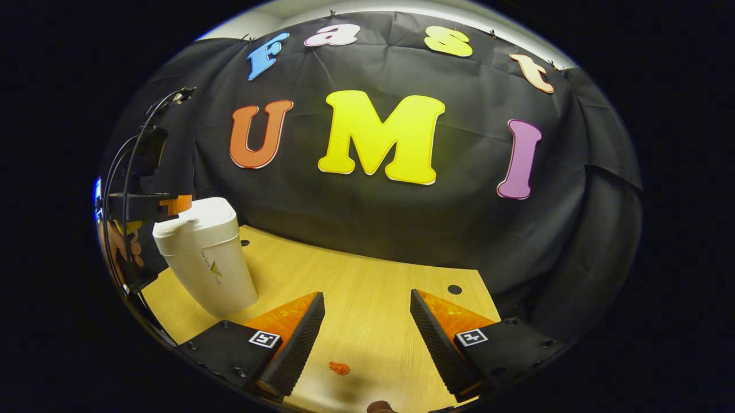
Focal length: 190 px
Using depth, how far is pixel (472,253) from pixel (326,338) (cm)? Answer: 57.7
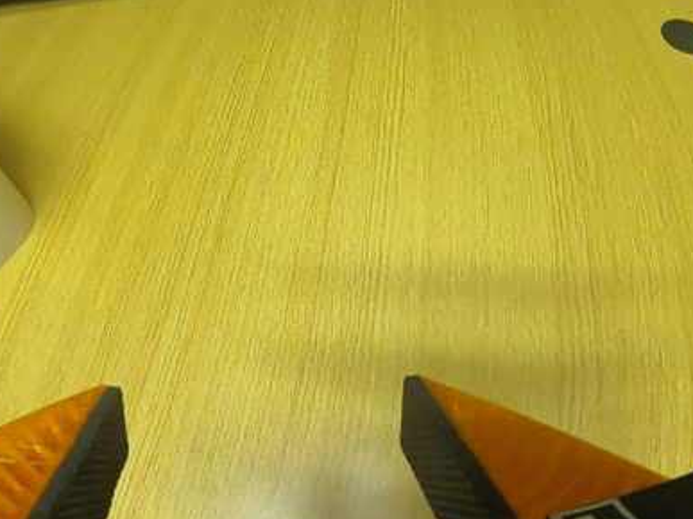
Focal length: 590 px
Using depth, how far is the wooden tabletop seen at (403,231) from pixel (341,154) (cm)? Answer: 9.4
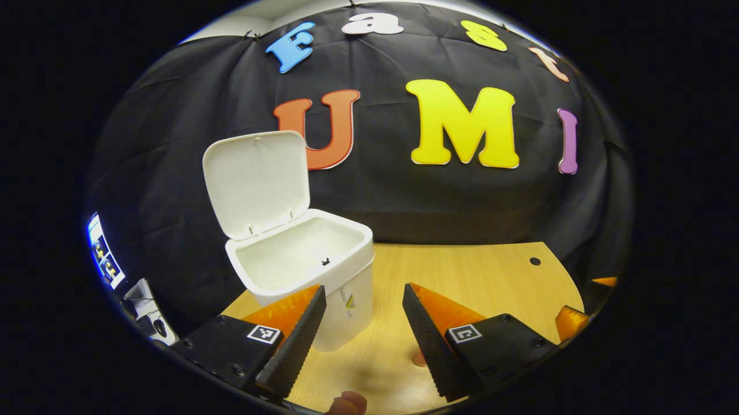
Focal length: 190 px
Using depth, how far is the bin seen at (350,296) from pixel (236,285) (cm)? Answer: 78.5
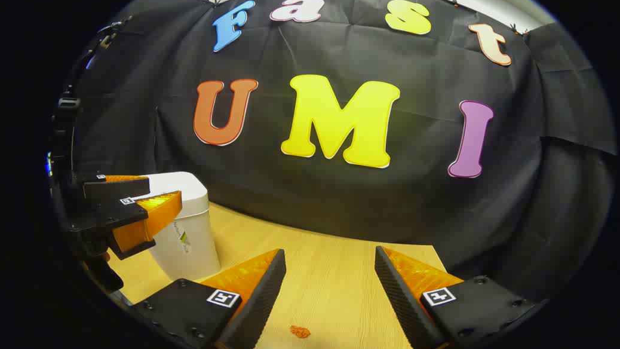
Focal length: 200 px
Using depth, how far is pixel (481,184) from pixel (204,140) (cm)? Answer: 112.7
